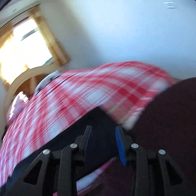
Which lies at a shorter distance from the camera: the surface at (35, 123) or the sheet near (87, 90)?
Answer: the sheet near (87, 90)
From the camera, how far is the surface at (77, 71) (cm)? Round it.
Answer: 106 centimeters
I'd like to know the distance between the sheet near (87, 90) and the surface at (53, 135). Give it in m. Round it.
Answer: 0.21 meters
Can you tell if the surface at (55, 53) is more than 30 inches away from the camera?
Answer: yes
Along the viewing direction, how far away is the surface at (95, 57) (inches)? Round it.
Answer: 71 inches
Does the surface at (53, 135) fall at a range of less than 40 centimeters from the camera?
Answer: yes
